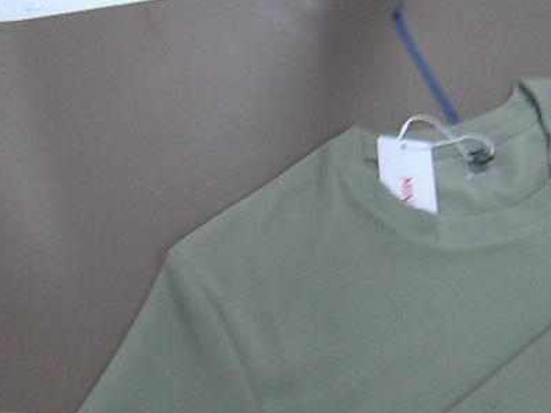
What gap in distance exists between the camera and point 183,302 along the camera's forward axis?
38.7 centimetres

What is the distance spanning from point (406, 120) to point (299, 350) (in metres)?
0.206

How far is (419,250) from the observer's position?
0.445 m

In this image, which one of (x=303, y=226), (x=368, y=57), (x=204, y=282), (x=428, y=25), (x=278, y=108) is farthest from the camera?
(x=428, y=25)

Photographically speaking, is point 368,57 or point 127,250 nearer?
point 127,250

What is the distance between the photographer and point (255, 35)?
510 millimetres

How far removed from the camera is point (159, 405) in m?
0.355

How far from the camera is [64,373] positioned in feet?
1.154

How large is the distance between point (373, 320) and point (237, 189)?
0.400 ft

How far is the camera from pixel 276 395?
373mm

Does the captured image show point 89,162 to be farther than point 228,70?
No

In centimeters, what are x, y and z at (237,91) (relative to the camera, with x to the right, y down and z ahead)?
(-2.8, -8.5, 47.9)

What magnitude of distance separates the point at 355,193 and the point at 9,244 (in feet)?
0.756

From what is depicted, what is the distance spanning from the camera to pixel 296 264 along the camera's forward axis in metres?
0.418

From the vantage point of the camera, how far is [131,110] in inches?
17.64

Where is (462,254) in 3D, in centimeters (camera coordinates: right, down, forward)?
(12.6, 3.3, 45.2)

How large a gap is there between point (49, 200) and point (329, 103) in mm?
218

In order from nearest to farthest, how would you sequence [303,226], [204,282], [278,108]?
[204,282], [303,226], [278,108]

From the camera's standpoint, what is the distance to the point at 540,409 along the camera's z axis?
1.334ft

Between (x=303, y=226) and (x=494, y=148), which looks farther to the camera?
(x=494, y=148)

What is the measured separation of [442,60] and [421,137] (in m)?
0.086

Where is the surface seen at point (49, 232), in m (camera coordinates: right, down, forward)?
(-0.139, 0.016, 0.390)

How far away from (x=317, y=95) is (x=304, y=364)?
208 millimetres
